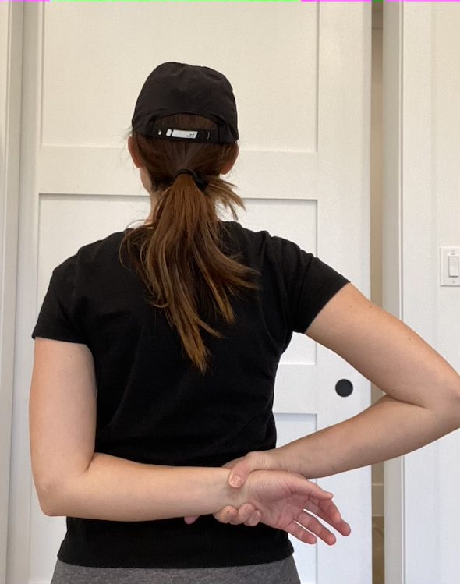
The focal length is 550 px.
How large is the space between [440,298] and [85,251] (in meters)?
1.16

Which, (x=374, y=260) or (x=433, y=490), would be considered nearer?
(x=433, y=490)

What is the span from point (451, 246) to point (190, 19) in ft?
3.40

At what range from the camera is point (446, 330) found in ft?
5.07

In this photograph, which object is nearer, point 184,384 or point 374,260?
point 184,384

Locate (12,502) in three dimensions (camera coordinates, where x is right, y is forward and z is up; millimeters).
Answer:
(-641, 1626, -621)

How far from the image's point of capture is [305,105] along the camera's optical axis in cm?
170

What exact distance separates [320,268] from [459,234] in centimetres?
103

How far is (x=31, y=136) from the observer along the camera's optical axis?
1678 mm

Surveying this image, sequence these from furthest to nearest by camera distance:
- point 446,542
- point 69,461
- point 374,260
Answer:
point 374,260 → point 446,542 → point 69,461

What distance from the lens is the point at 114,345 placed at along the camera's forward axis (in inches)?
25.3

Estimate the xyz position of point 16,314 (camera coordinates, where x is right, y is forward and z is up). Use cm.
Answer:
(-64, 165, -7)

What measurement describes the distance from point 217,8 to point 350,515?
5.16 feet

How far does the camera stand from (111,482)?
24.7 inches

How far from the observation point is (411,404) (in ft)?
2.19

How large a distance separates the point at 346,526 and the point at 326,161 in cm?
122

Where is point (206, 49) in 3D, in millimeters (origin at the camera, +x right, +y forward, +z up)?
(-73, 1689, 744)

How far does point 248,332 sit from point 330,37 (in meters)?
1.35

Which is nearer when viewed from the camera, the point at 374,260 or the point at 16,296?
the point at 16,296

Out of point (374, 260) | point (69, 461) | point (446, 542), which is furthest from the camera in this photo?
point (374, 260)

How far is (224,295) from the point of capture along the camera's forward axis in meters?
0.65

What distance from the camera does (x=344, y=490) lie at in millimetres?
1612

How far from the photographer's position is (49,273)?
166 cm
